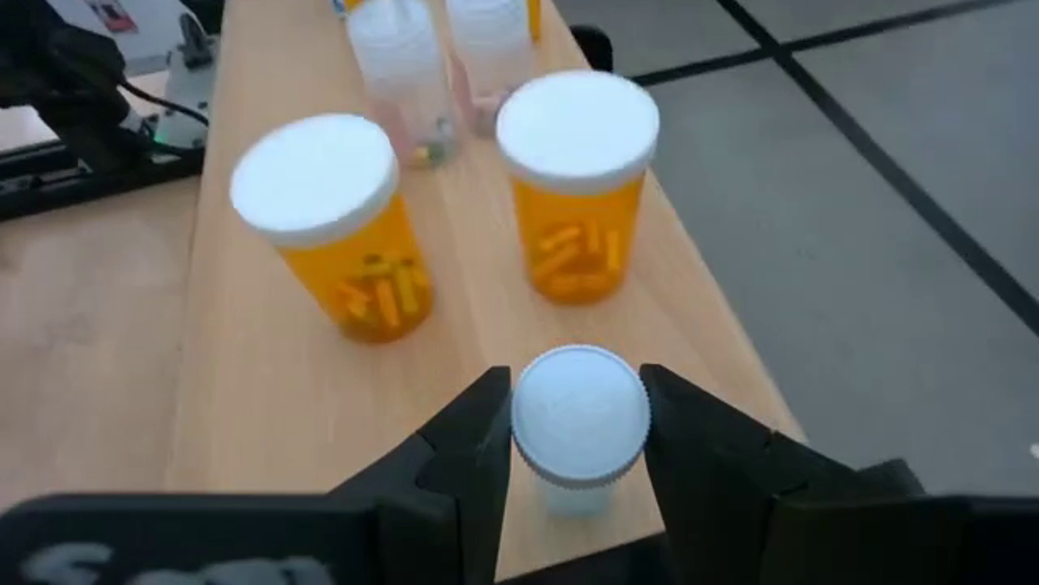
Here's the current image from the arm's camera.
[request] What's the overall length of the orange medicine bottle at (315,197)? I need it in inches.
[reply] 2.9 inches
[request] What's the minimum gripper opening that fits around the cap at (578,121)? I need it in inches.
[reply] 1.7 inches
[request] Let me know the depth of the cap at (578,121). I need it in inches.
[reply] 5.7 inches
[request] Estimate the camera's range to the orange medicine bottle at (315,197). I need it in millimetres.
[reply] 134 millimetres
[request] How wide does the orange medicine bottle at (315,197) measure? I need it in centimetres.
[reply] 4.0 centimetres
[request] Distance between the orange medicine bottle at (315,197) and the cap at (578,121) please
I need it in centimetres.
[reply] 7.3 centimetres
